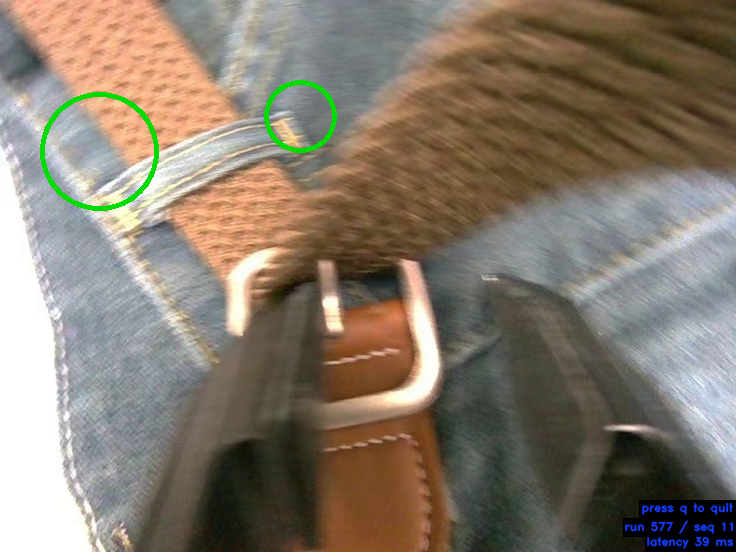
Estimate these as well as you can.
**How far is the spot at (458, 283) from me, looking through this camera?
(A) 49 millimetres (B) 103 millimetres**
B

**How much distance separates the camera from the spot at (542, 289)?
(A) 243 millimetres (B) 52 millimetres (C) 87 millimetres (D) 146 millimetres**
C

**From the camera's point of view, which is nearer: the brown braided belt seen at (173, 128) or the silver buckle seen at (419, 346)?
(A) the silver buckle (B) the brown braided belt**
A

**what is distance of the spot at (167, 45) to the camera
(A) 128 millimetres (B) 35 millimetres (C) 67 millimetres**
A

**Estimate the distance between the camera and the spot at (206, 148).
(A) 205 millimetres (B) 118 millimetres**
B

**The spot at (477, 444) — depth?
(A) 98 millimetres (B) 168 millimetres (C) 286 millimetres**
A

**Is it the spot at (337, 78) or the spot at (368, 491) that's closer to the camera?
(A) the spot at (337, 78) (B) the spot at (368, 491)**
B

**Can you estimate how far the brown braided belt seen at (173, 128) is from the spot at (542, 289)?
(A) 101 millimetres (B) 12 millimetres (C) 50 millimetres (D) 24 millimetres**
A

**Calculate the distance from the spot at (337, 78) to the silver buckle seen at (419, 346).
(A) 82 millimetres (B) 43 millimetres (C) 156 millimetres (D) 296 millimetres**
A

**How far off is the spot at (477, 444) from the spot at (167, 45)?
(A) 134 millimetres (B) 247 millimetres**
A

